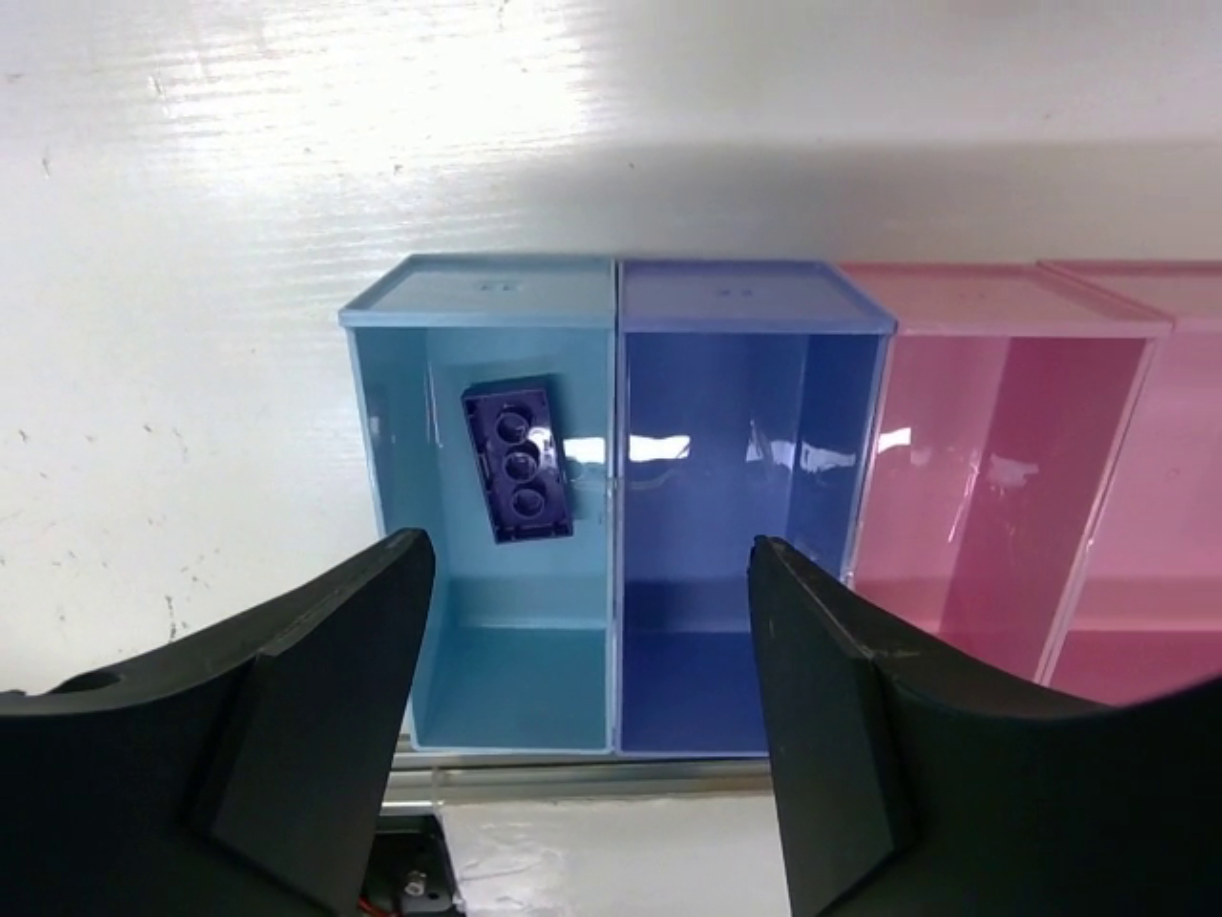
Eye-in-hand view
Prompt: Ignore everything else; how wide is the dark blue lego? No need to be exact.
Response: 33 mm wide.

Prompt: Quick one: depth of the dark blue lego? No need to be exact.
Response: About 283 mm.

